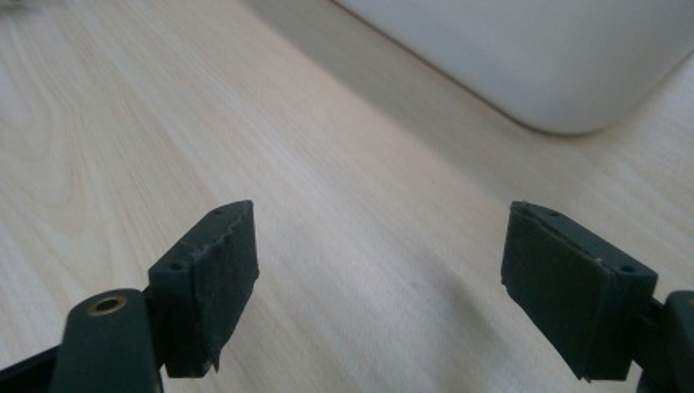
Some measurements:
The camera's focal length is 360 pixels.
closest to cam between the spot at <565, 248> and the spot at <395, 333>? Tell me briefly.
the spot at <565, 248>

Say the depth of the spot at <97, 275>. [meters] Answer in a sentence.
It's about 0.122 metres away.

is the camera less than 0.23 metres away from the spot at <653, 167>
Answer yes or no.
Yes

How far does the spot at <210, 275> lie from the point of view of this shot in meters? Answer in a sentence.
I'd say 0.069 metres.

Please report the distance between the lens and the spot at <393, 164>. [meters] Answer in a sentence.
Its depth is about 0.149 metres.

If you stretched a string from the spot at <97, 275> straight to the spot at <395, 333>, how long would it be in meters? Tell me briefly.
roughly 0.103 metres

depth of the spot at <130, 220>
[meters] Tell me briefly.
Depth: 0.134 metres.

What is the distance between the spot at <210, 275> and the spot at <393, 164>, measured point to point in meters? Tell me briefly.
Roughly 0.097 metres in a straight line.

